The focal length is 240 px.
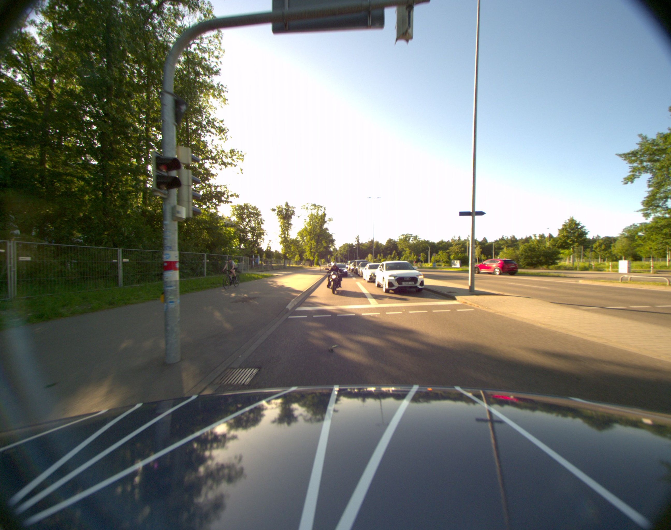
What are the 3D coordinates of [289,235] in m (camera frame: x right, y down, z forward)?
(-14.12, -9.71, 70.82)

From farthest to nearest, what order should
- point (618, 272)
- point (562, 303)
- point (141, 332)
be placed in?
point (618, 272), point (562, 303), point (141, 332)

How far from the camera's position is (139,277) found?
1348 cm

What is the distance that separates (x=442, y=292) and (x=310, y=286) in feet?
25.2

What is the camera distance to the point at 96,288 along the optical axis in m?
9.96

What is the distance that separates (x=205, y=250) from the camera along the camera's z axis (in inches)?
783

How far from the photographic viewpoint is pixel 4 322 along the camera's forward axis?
550cm

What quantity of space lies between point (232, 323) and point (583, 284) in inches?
742

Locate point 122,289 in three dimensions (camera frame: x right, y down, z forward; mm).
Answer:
(-9620, 966, 10559)

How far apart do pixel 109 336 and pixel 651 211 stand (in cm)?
4471

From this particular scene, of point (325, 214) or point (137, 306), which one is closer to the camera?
point (137, 306)

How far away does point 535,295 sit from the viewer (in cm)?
997

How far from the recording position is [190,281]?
14.7 meters

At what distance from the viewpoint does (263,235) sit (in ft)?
256

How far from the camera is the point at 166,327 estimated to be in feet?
19.6

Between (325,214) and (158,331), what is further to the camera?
(325,214)

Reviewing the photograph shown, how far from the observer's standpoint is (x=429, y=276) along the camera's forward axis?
23.8 metres

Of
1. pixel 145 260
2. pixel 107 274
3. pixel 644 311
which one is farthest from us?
pixel 145 260

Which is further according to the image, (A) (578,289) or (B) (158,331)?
(A) (578,289)

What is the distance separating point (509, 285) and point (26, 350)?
18542 mm

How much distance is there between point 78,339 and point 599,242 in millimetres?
84154

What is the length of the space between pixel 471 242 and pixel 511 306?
3.24m

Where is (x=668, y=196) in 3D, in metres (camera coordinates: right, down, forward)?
(34.04, -7.26, 24.21)
